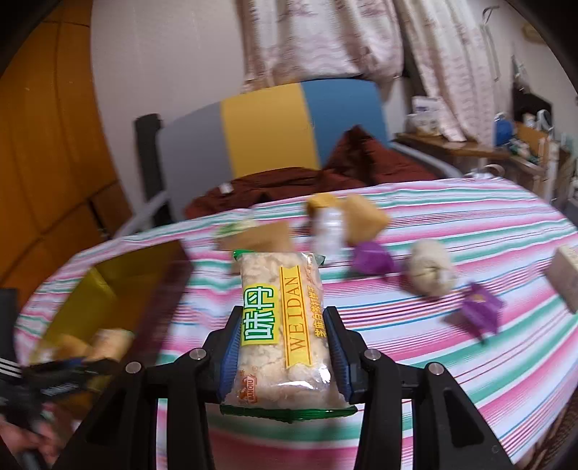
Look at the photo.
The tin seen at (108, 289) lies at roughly 34.2 centimeters from the camera.
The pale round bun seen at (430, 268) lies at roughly 19.0 centimeters from the camera.
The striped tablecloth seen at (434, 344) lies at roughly 15.6 centimeters from the camera.
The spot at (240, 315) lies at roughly 10.7 centimeters from the camera.
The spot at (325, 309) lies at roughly 11.0 centimeters from the camera.
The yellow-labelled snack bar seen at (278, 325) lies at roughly 10.0 centimeters from the camera.
